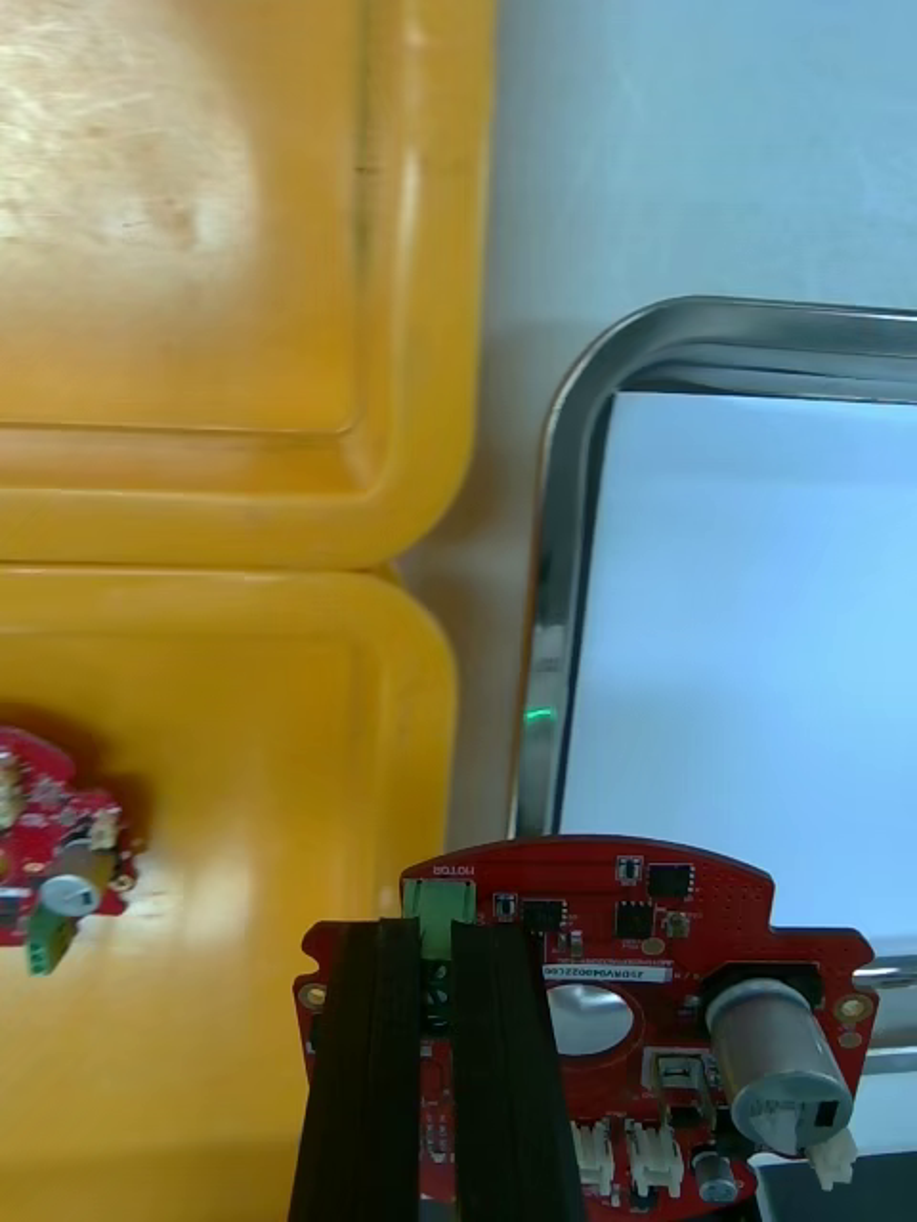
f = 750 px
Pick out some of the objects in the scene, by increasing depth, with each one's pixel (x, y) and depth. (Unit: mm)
- silver metal tray: [709, 346]; 186 mm
- yellow plastic tray: [241, 239]; 188 mm
- yellow plastic tray: [283, 743]; 232 mm
- white paper sheet: [747, 690]; 247 mm

